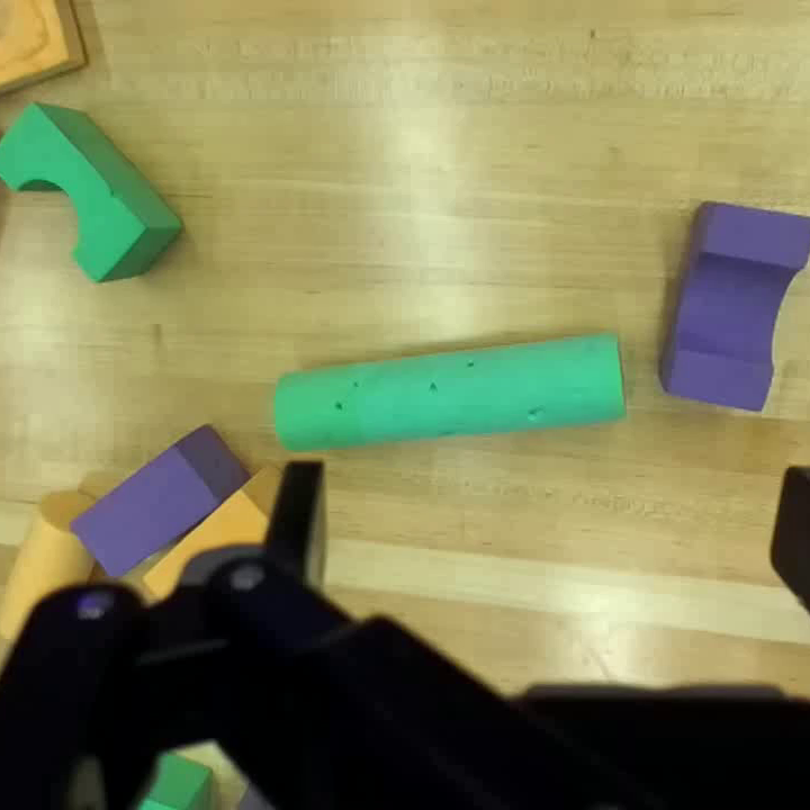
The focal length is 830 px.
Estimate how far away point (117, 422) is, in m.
0.434
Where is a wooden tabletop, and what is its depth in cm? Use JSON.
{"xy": [402, 259], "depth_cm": 37.8}
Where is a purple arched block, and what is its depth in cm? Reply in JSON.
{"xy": [730, 311], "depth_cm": 33.0}
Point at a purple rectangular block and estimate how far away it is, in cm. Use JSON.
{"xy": [154, 506], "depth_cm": 39.7}
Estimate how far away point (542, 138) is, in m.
0.352
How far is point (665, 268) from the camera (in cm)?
35.4
